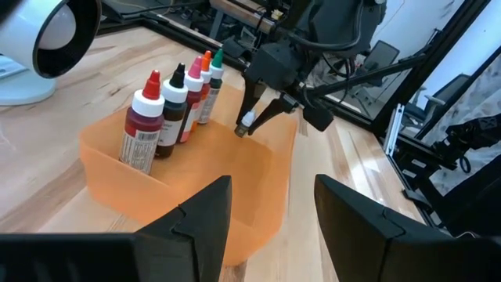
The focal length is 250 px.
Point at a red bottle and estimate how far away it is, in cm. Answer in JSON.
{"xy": [142, 127], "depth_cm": 23.7}
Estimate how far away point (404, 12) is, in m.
3.745
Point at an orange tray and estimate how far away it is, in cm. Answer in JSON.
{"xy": [106, 160], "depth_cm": 20.5}
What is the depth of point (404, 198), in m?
0.503
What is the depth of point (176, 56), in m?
0.617
